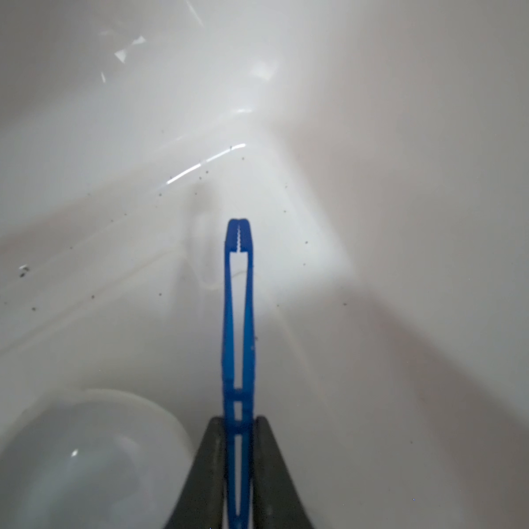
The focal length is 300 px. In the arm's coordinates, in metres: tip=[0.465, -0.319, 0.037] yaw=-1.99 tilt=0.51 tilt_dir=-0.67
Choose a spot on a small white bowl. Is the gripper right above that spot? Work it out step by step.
Small white bowl: at (80, 457)
Going straight down, the gripper lands at: (233, 435)
Error right in the picture: about -0.053 m
Error up in the picture: about -0.015 m
Picture right, in the arm's axes = (cos(yaw), sin(yaw)) = (cos(-1.99), sin(-1.99)) = (-0.407, -0.913)
Picture up, in the arm's axes = (-sin(yaw), cos(yaw)) = (0.913, -0.407)
Move = error right * picture right + error up * picture up = -0.053 * (-0.407, -0.913) + (-0.015) * (0.913, -0.407) = (0.008, 0.054) m
Target = tip + move = (0.465, -0.319) + (0.008, 0.054) = (0.473, -0.265) m
Distance to move = sqrt(0.008^2 + 0.054^2) = 0.055 m
Lined up (within 0.02 m)? 0.055 >= 0.02, so no
